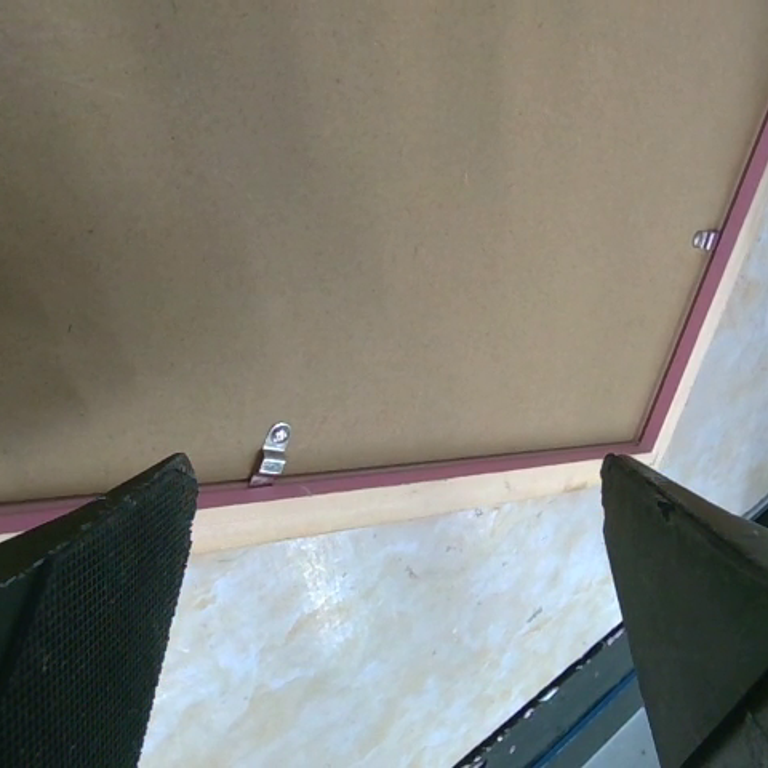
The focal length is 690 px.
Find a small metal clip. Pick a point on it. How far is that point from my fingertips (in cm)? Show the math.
Where the fingertips would meet: at (398, 474), depth ≈ 14.9 cm
Small metal clip: at (271, 463), depth ≈ 20.7 cm
Ahead = object depth - fingertip depth = 20.7 - 14.9 = 5.8 cm
Right of the fingertips ≈ -3.8 cm
Down from the fingertips ≈ 0.4 cm
Straight-line distance = sqrt(ahead^2 + right^2 + down^2) = sqrt(5.8^2 + (-3.8)^2 + 0.4^2) = 6.9 cm
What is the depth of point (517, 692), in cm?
39.5
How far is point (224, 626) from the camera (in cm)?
23.1
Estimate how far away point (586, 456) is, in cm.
31.1
